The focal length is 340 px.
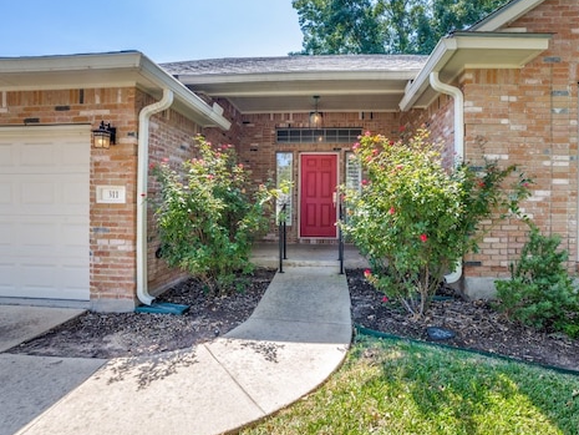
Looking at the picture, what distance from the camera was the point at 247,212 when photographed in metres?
4.72

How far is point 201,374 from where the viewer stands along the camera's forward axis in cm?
271

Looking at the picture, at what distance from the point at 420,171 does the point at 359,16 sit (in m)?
17.7

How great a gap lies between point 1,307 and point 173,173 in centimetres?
263

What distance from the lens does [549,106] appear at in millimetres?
4021

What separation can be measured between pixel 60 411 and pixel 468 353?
309 centimetres

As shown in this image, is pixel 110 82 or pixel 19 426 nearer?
pixel 19 426

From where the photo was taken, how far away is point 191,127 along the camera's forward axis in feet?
18.5

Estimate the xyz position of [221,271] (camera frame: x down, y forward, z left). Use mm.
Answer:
(697, 4577, 886)

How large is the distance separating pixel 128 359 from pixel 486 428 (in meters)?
2.74

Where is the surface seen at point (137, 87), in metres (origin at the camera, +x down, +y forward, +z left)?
(-1.57, 4.22, 1.82)

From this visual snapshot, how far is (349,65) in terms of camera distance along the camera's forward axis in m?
6.14

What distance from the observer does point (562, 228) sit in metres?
4.05

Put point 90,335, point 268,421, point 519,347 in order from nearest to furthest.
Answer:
point 268,421
point 519,347
point 90,335

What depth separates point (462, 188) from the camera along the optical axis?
11.2ft

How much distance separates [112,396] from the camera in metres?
2.44

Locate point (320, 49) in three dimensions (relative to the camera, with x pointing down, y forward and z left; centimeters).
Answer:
(-917, 1836, -173)

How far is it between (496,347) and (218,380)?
2.46 metres

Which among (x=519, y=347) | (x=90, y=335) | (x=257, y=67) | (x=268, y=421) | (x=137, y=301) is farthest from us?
(x=257, y=67)

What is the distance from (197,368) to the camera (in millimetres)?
2812

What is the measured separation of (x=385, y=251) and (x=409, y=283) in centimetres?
44

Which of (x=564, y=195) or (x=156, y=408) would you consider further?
(x=564, y=195)
